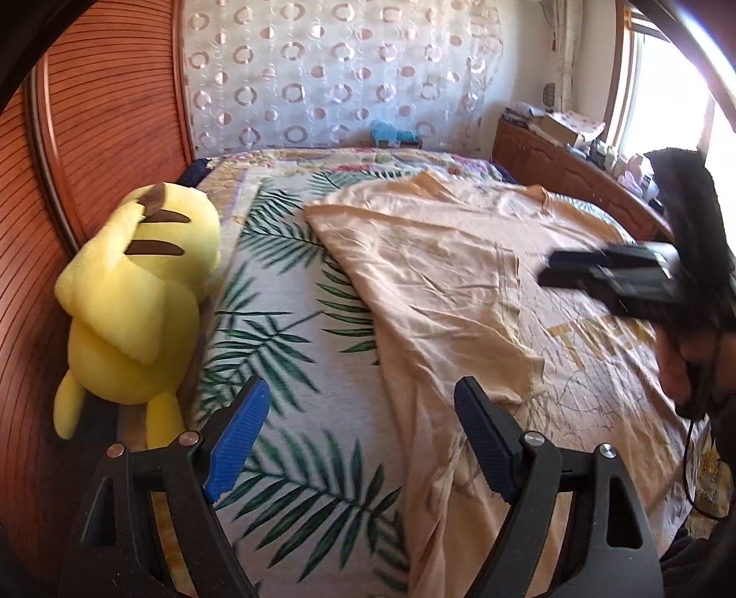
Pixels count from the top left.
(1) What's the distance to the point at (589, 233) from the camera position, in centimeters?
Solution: 32.7 centimeters.
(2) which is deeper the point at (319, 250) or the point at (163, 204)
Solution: The point at (163, 204).
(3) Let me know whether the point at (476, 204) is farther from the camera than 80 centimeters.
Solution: Nope.
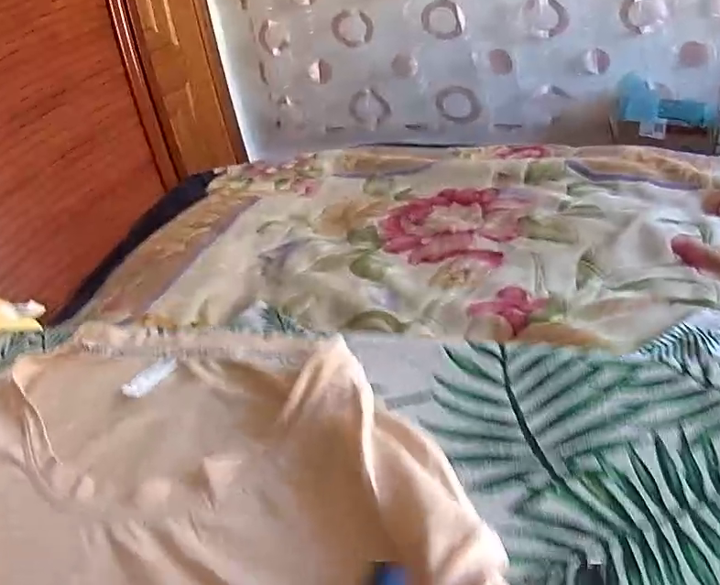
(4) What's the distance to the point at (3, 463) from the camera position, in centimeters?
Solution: 29.1 centimeters.
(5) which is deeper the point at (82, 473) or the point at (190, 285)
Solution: The point at (190, 285).
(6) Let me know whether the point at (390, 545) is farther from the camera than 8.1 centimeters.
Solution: Yep.
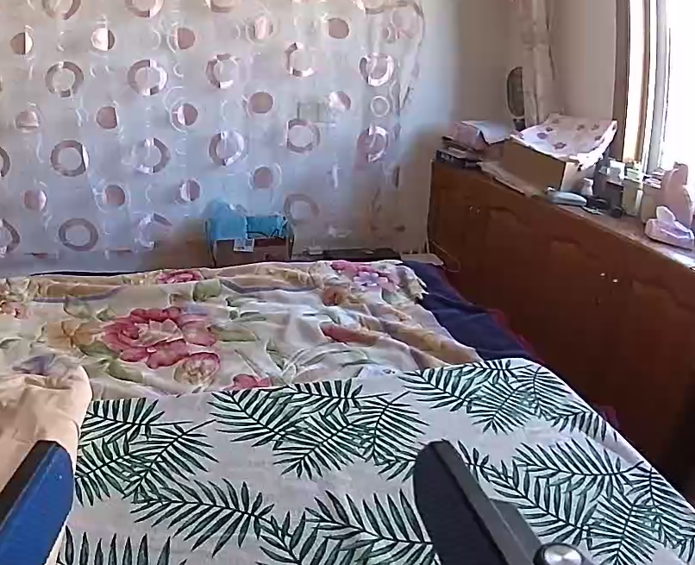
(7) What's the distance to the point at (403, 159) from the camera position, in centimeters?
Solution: 237.1 centimeters.
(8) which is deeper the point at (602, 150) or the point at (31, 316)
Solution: The point at (602, 150).
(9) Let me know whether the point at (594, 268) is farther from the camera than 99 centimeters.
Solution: Yep.
